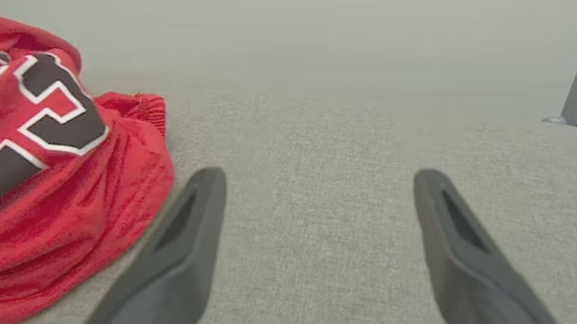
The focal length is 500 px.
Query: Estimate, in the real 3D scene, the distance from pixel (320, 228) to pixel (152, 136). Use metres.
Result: approximately 0.118 m
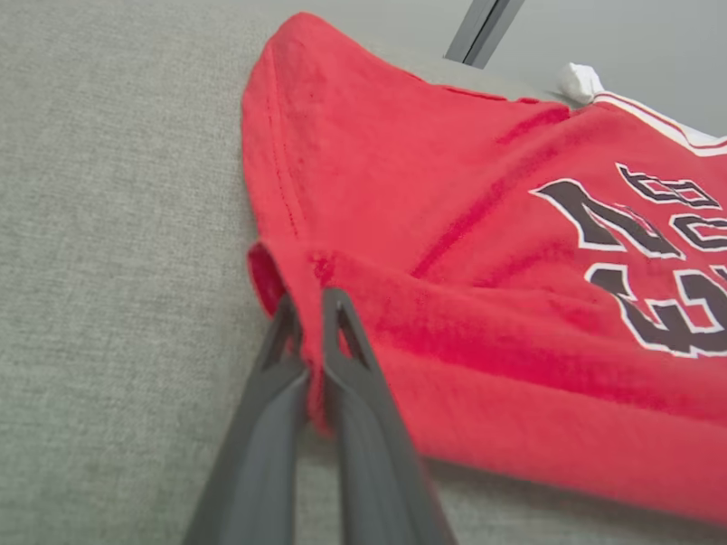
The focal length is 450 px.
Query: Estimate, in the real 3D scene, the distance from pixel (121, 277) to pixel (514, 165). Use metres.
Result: approximately 0.181 m
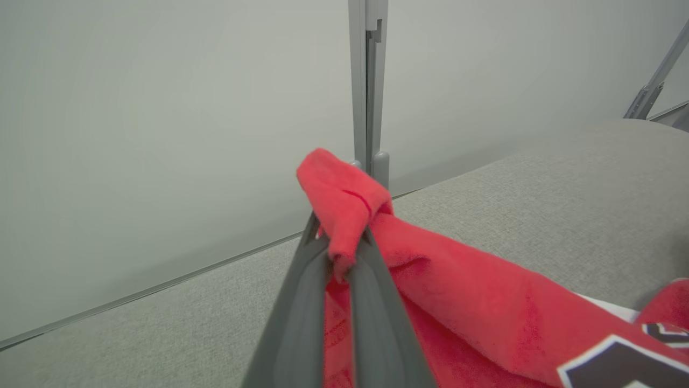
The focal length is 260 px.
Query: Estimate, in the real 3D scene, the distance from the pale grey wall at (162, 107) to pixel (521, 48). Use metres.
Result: approximately 0.674 m
